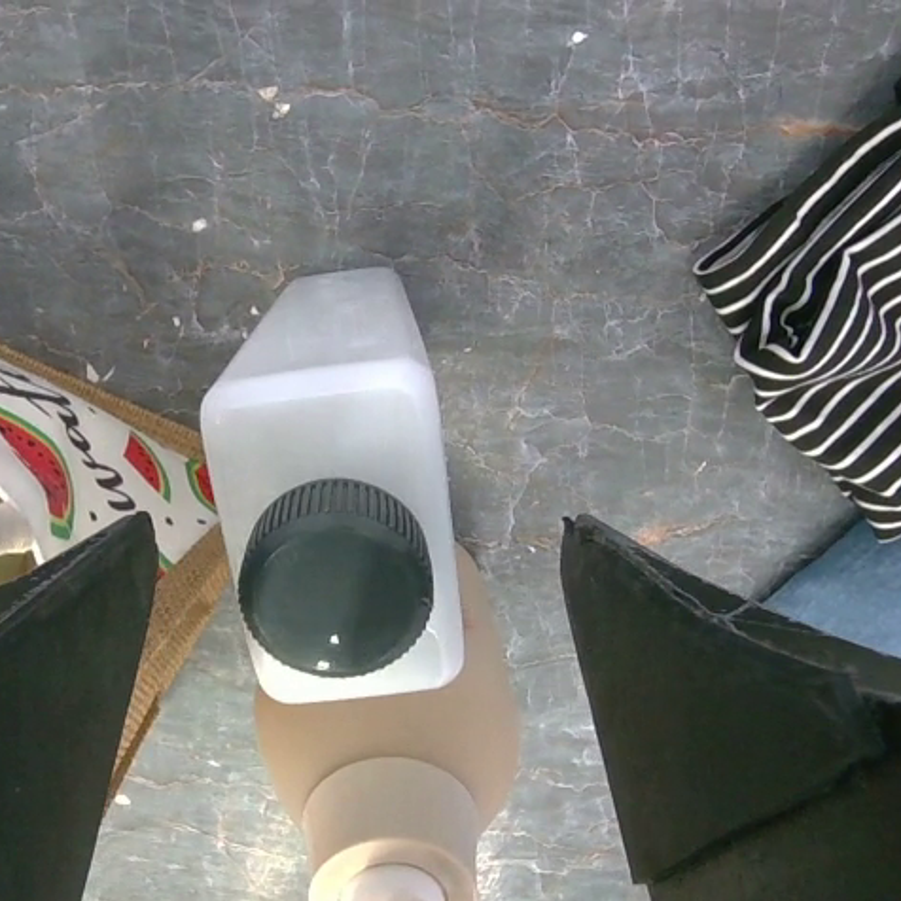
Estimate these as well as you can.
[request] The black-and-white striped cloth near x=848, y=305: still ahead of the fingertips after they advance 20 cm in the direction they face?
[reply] no
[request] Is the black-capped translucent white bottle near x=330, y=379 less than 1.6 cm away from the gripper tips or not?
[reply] no
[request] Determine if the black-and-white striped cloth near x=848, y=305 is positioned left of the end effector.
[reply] no
